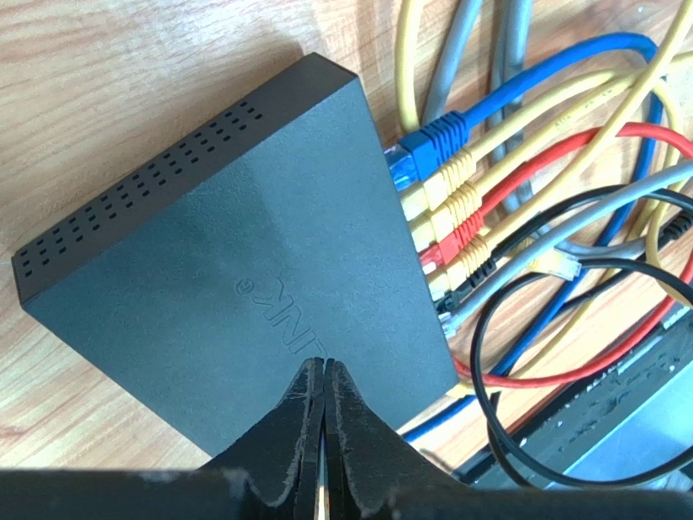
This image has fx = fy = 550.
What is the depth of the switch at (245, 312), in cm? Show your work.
Physical size ≈ 9.8 cm
Edge pixels: (128, 392), (401, 208)
Size in pixels = √((401 − 128)² + (392 − 208)²) = 329 px
Depth = focal length × physical size ÷ size in pixels = 550 × 9.8 ÷ 329 = 16.4 cm
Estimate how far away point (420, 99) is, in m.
0.19
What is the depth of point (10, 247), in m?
0.14
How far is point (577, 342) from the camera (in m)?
0.38
